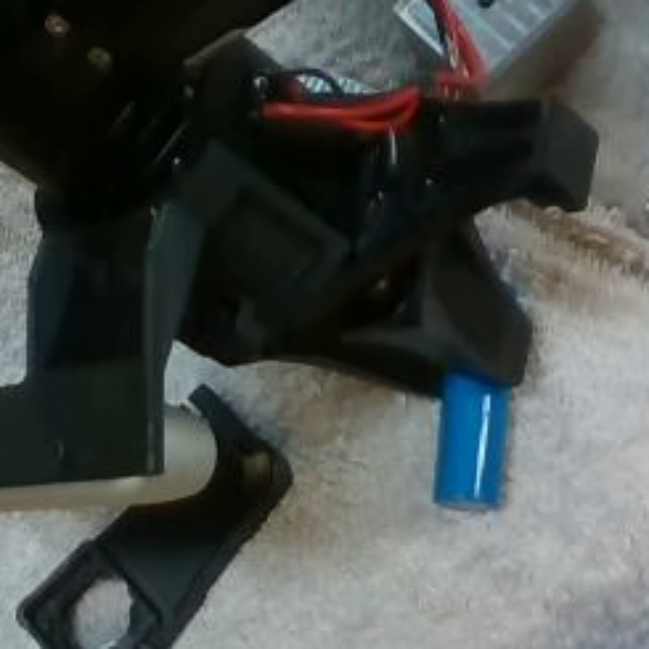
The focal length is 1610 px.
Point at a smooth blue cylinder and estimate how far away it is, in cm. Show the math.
Location: (475, 435)
Opposite edges: (468, 511), (478, 378)
Size in pixels = √((478 - 468)² + (511 - 378)²) = 133 px
True size ≈ 3.7 cm
Depth = focal length · true size / size in pixels = 1610 · 3.7 / 133 = 44.8 cm
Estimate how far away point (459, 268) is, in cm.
41.3
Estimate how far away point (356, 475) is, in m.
0.47
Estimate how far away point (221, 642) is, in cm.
47.6
